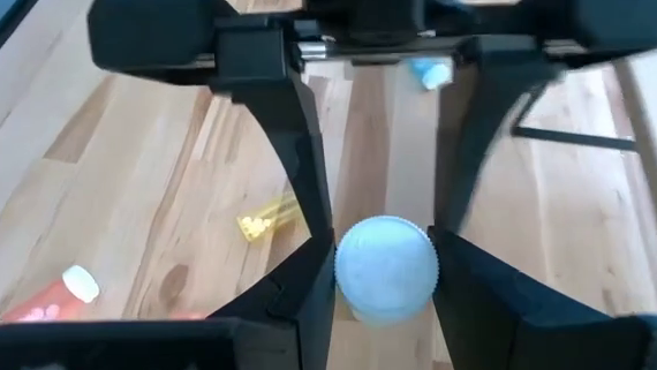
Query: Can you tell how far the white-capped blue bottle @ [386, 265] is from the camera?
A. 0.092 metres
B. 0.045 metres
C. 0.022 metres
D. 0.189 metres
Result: A.
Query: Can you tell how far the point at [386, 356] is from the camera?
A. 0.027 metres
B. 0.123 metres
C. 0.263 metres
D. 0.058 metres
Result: C.
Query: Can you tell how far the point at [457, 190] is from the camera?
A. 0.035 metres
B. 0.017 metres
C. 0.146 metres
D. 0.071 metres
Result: C.
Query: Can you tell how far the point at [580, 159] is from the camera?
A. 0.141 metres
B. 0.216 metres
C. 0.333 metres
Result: C.
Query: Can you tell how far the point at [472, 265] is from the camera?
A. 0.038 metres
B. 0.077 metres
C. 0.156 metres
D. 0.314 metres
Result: B.
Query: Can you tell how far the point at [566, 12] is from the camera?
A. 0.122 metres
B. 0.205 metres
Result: A.
